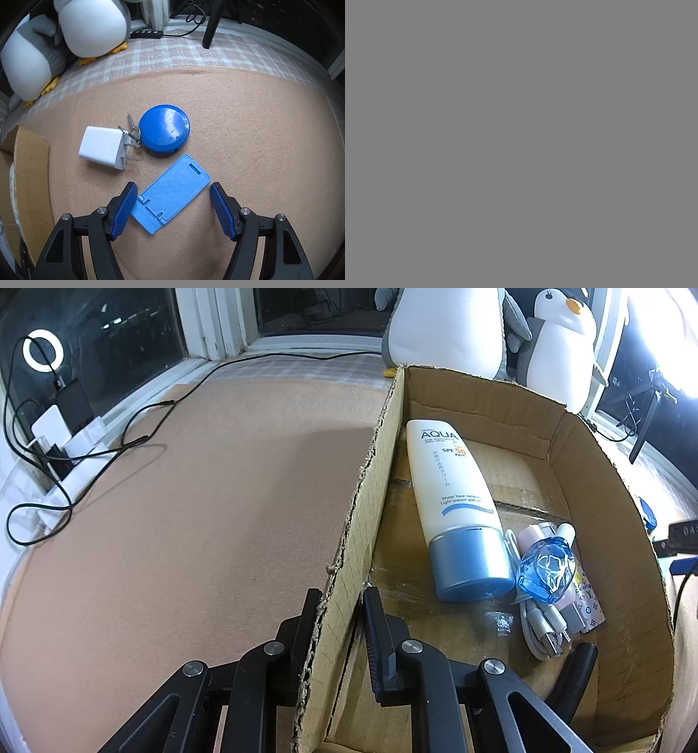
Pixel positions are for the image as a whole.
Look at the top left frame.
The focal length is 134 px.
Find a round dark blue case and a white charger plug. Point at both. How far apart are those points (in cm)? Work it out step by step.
Round dark blue case: pixel (164, 128), depth ≈ 12.3 cm
White charger plug: pixel (103, 147), depth ≈ 11.0 cm
Difference across the image ≈ 5.8 cm
Depth difference = 12.3 − 11.0 = 1.3 cm
Distance = √(difference across the image² + depth difference²) = √(5.8² + 1.3²) = 5.9 cm
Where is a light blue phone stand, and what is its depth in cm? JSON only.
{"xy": [172, 194], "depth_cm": 11.6}
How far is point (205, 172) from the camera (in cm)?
12.0
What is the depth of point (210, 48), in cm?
17.9
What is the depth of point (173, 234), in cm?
11.1
